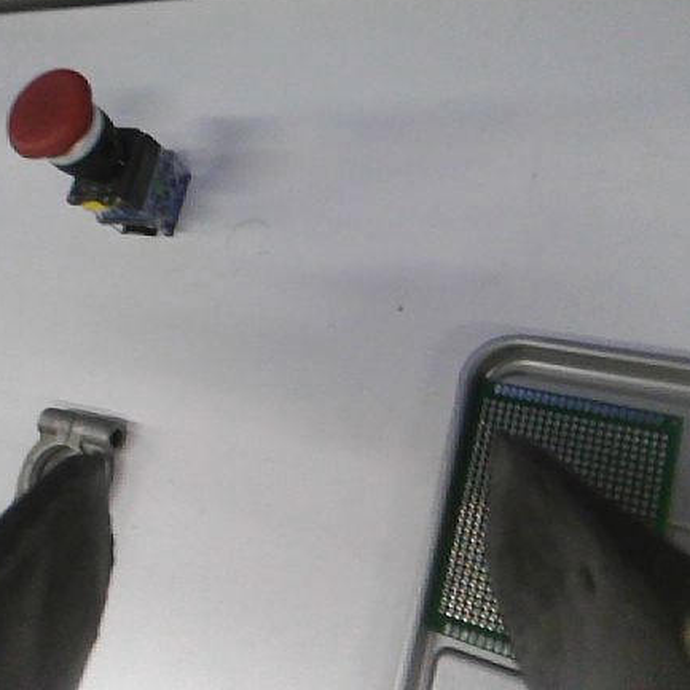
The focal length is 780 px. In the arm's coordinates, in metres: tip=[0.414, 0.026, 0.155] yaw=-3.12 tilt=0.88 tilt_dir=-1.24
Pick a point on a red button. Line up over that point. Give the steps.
Red button: at (51, 112)
Spot straight below the gripper: (469, 595)
Offset right in the image ≈ -0.122 m
Offset up in the image ≈ 0.169 m
Image right, in the arm's axes = (cos(yaw), sin(yaw)) = (cos(-3.12), sin(-3.12)) = (-1.000, -0.022)
Image up, in the arm's axes = (-sin(yaw), cos(yaw)) = (0.022, -1.000)
Move = offset right × image right + offset up × image up = -0.122 × (-1.000, -0.022) + 0.169 × (0.022, -1.000) = (0.126, -0.166) m
Goal = tip + move = (0.414, 0.026) + (0.126, -0.166) = (0.540, -0.140) m
Length of the move = √(0.126² + (-0.166)²) = 0.208 m
Already lined up (within 0.02 m)? 0.208 ≥ 0.02, so no
